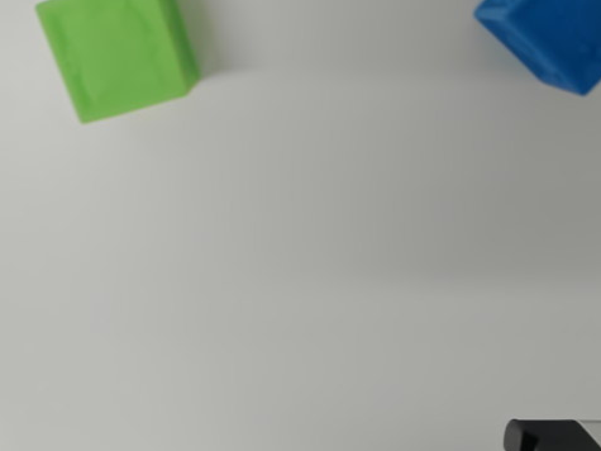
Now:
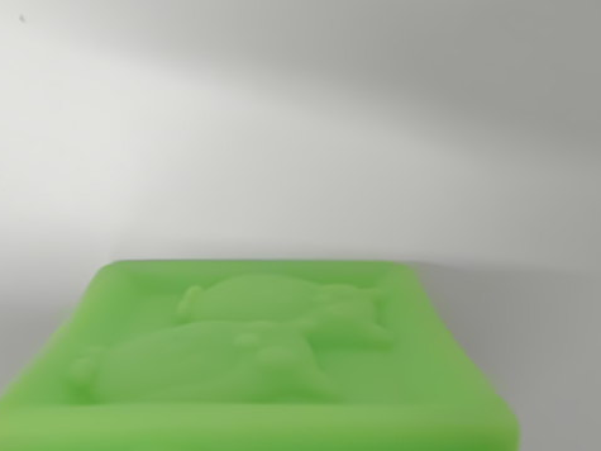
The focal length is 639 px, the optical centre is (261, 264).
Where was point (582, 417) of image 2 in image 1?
[248, 15]
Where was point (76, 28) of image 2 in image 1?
out of view
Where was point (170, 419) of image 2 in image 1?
[82, 1]
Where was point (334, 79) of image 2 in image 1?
out of view
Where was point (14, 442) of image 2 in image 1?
[51, 15]
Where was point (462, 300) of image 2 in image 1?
out of view
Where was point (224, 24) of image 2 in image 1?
out of view
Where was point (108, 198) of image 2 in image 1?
out of view
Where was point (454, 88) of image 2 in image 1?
out of view
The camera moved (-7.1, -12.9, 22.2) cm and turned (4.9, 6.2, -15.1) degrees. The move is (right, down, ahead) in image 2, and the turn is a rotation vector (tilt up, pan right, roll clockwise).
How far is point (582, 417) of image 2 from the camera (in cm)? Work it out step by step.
In image 1: (248, 15)
Lens distortion: small
Corrected for the turn = (248, 15) rotated by (-4.9, -6.2, 15.1) degrees = (237, 71)
Parallax in y = 71 − 417 = -346 px
Pixels from centre = 71 − 264 = -193 px
Depth = (focal length × move down − pixels from centre × move ahead) ÷ parallax = (639 × (-12.9) − (-193) × 22.2) ÷ (-346) = (-8243.1 − (-4284.6)) ÷ (-346) = -3958.5 ÷ (-346) = 11.4 cm
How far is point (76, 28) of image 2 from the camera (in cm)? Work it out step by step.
In image 1: out of view, so can't triangulate
Depth by eye ≈ 9.9 cm
